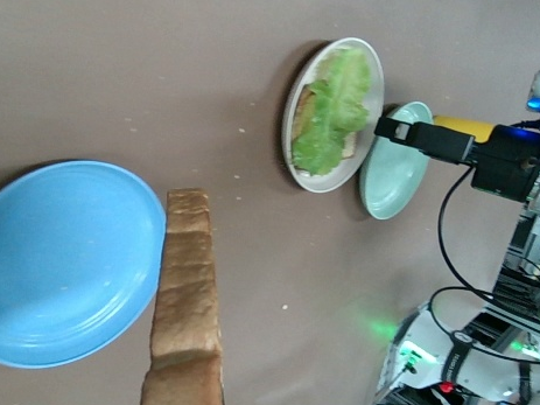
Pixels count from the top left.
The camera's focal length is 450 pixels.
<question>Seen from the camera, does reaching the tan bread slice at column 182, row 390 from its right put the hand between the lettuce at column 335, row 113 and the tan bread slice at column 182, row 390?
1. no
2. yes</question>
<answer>2</answer>
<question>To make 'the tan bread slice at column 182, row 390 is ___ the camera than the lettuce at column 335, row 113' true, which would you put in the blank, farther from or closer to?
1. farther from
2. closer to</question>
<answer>2</answer>
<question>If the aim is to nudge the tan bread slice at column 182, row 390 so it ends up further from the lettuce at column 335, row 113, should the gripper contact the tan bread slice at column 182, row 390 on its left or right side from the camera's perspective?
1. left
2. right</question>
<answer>2</answer>
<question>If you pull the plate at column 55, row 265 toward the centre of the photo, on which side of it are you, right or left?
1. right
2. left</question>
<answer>1</answer>
